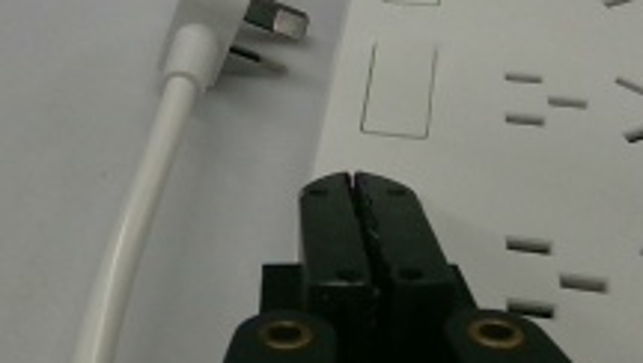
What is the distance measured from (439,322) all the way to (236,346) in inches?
0.94

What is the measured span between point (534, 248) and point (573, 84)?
0.143 ft

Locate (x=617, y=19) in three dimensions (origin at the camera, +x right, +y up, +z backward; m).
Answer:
(0.070, 0.038, -0.155)

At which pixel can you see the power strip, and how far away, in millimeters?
(576, 129), 134 millimeters

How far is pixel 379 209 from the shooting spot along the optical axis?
9.1 centimetres

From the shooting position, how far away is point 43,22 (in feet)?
0.650

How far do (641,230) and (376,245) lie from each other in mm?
61

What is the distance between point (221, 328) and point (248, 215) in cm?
2.9

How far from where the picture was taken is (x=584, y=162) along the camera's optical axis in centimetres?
12.8

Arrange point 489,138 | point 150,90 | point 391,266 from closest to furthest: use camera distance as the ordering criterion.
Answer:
point 391,266 < point 489,138 < point 150,90

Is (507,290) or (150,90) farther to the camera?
(150,90)

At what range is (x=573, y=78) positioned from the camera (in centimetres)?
14.3

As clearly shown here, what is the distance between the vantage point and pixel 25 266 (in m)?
0.144

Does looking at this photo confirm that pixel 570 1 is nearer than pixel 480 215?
No

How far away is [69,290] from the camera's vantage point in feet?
0.460

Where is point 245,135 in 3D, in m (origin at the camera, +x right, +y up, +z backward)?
(-0.020, 0.012, -0.167)

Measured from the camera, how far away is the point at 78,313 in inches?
5.38

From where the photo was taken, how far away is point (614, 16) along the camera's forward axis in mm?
156
